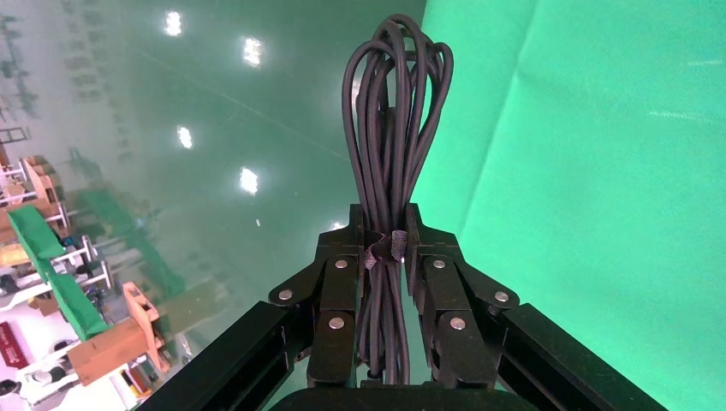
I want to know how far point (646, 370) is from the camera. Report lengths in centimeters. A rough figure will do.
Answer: about 38 cm
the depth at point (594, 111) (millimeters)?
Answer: about 338 mm
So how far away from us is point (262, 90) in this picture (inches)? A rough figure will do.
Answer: about 24 in
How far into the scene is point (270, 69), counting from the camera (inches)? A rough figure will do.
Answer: about 23 in
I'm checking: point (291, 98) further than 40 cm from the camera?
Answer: yep
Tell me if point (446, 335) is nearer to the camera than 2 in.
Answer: nope
